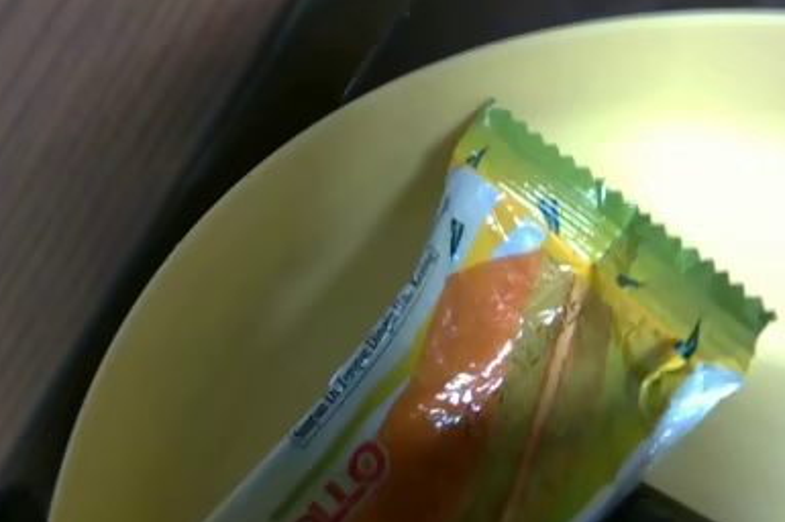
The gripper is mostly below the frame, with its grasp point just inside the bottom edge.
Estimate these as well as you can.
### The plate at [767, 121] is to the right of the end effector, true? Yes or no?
yes

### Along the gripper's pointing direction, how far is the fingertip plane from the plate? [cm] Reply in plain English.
The plate is 2.0 cm ahead.

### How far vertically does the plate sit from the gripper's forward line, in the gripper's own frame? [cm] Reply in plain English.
About 5.3 cm up.

